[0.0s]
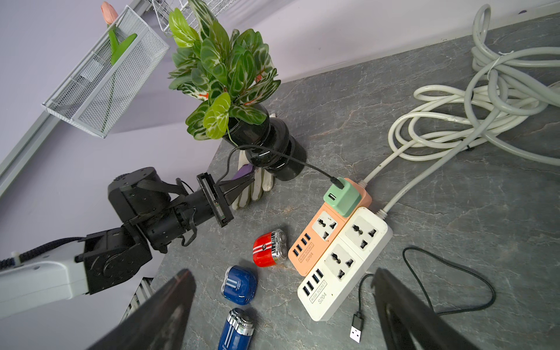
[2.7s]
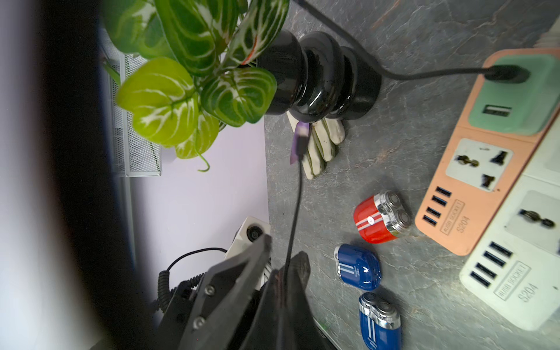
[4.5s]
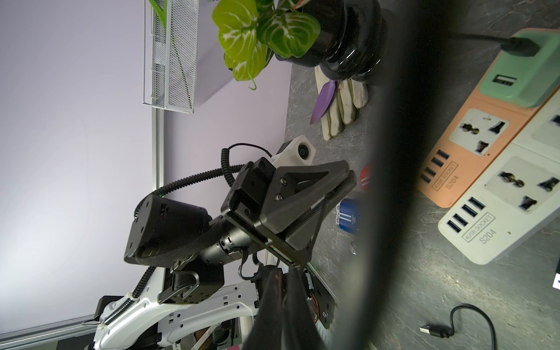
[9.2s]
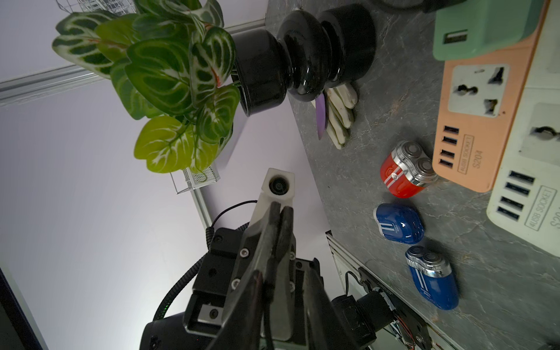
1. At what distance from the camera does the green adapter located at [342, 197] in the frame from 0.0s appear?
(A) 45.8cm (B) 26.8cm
B
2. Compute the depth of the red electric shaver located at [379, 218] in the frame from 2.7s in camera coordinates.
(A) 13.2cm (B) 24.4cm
B
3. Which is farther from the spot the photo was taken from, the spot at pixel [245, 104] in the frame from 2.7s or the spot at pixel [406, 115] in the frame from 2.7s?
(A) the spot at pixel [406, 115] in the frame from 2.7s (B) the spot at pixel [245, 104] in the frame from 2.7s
A
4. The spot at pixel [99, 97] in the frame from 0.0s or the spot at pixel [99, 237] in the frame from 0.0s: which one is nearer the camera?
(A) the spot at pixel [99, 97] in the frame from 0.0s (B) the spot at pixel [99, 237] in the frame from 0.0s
B
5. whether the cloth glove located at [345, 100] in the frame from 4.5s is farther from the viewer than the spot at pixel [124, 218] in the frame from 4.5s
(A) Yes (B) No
B
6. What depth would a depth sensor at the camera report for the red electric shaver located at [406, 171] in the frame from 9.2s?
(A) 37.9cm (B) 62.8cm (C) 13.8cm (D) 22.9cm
D
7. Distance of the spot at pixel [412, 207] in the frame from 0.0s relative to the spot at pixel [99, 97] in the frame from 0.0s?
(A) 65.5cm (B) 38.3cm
A
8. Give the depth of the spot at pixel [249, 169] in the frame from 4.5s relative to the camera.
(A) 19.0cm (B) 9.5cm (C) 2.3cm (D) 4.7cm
A
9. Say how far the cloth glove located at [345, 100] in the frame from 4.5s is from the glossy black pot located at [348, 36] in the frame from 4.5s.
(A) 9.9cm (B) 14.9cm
B
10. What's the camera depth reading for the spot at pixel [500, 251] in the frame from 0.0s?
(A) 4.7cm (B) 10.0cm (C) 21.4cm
C
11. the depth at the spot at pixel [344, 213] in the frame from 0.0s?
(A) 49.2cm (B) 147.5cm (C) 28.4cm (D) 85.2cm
C
